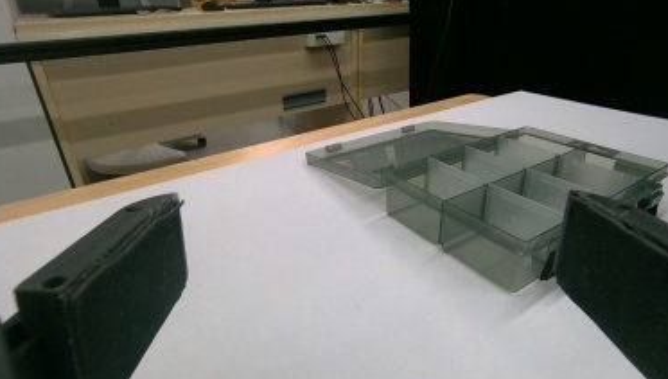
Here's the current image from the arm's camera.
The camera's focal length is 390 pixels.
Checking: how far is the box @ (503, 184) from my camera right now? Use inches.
12.1 in
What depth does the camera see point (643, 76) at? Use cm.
84.6 cm
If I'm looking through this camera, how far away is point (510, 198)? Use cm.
28.0 cm
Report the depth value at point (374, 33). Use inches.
62.0 in
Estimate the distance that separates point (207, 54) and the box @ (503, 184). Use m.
1.238 m
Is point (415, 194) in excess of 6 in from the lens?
yes
